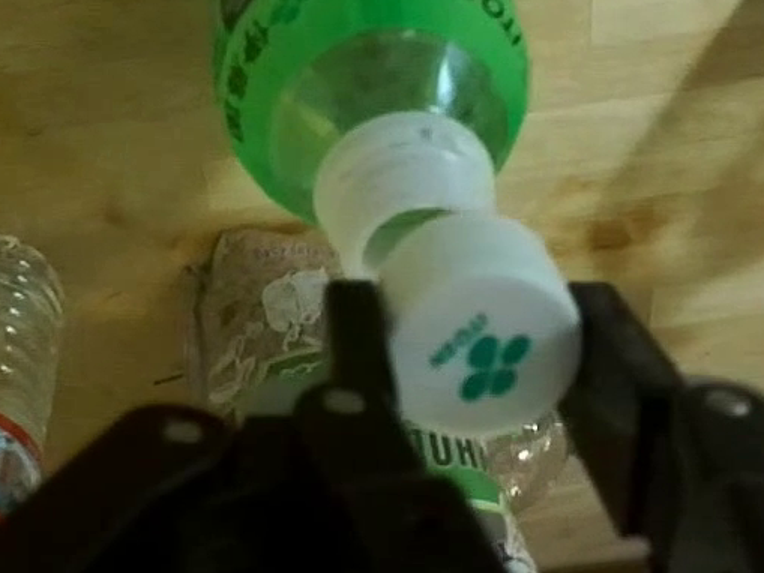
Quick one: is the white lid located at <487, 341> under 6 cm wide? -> Yes.
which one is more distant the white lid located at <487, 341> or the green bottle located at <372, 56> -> The green bottle.
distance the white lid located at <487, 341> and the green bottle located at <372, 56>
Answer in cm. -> 6.7 cm.
